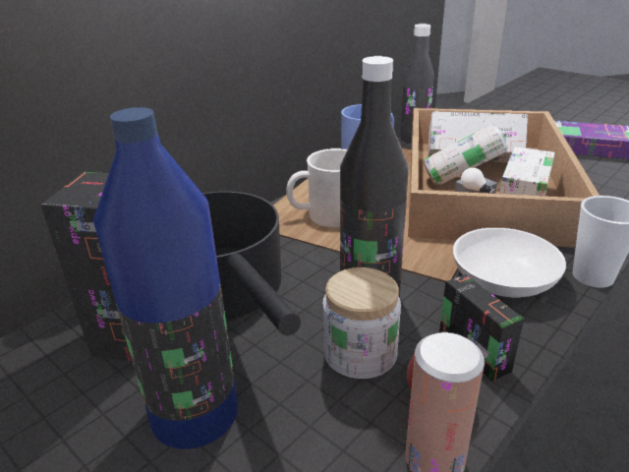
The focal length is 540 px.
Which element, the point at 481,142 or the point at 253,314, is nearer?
the point at 253,314

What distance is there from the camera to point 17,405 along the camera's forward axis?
55.9cm

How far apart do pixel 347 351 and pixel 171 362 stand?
0.611 feet

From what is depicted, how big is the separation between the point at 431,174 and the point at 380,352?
0.451 m

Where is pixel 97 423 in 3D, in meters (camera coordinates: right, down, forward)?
(-0.216, 0.187, 0.537)

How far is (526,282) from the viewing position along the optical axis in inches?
27.89

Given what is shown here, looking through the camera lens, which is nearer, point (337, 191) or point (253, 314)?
point (253, 314)

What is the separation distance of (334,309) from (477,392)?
17.0cm

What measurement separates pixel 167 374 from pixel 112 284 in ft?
0.299

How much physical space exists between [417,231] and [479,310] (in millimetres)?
266

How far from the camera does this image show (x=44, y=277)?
104.0cm

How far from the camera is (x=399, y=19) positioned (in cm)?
160.8

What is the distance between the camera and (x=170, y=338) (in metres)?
0.437

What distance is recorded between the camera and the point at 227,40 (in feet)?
3.847

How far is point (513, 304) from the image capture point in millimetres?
678

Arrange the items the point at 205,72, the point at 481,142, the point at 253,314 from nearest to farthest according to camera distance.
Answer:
the point at 253,314, the point at 481,142, the point at 205,72

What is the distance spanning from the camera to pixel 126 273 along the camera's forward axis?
1.331 feet

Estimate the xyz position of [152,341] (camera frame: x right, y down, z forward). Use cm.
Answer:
(-13.2, 8.6, 43.8)

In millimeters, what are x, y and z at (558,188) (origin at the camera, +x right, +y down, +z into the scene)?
(417, -81, 919)

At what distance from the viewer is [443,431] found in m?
0.429

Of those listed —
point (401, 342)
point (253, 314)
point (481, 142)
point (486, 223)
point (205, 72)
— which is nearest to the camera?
point (401, 342)

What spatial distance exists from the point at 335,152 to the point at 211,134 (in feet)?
1.500

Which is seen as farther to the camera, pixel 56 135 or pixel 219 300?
pixel 56 135
